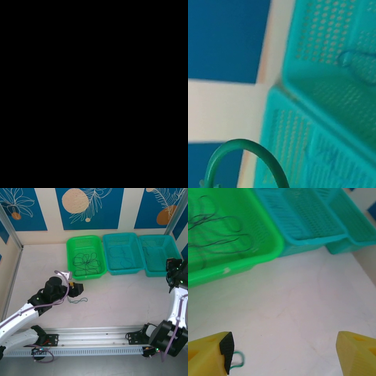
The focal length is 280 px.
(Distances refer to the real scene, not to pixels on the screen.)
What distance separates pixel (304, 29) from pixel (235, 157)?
29.5 cm

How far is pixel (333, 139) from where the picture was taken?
33.1 cm

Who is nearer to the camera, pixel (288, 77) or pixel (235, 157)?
pixel (288, 77)

